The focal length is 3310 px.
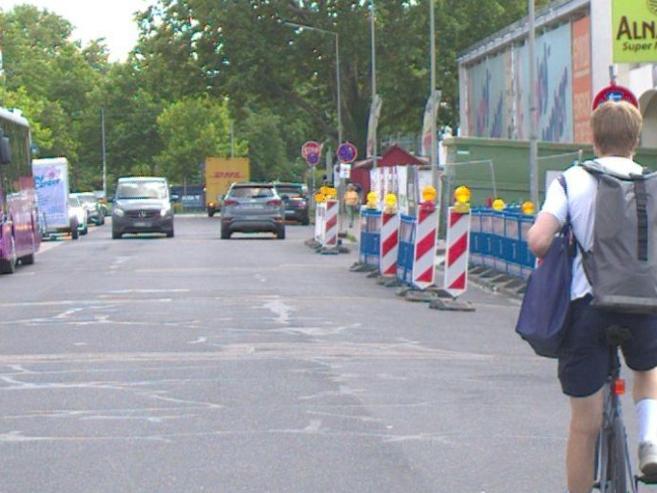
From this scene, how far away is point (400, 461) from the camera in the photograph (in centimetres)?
1874

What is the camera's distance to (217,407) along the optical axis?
2330 cm

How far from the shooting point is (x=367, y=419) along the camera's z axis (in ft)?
72.8

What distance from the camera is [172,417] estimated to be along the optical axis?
2223cm
